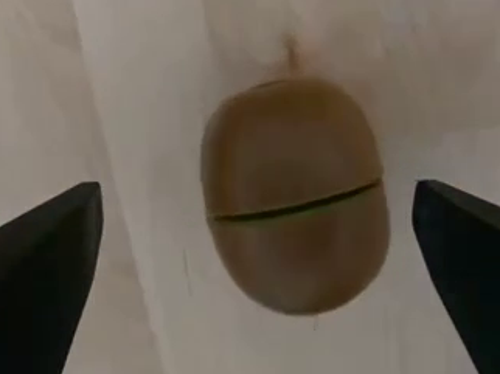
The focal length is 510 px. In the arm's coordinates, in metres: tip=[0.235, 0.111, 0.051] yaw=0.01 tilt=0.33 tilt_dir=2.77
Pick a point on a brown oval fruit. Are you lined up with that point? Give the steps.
Brown oval fruit: pixel (291, 168)
Spot straight below the gripper: (275, 167)
Offset right in the image ≈ 0.004 m
Offset up in the image ≈ 0.000 m
Image right, in the arm's axes = (cos(yaw), sin(yaw)) = (cos(0.01), sin(0.01)) = (1.000, 0.010)
Image up, in the arm's axes = (-sin(yaw), cos(yaw)) = (-0.010, 1.000)
Move = offset right × image right + offset up × image up = 0.004 × (1.000, 0.010) + 0.000 × (-0.010, 1.000) = (0.004, 0.000) m
Goal = tip + move = (0.235, 0.111) + (0.004, 0.000) = (0.239, 0.111) m
Distance to move = √(0.004² + 0.000²) = 0.004 m
Lined up (within 0.02 m)? 0.004 < 0.02, so yes
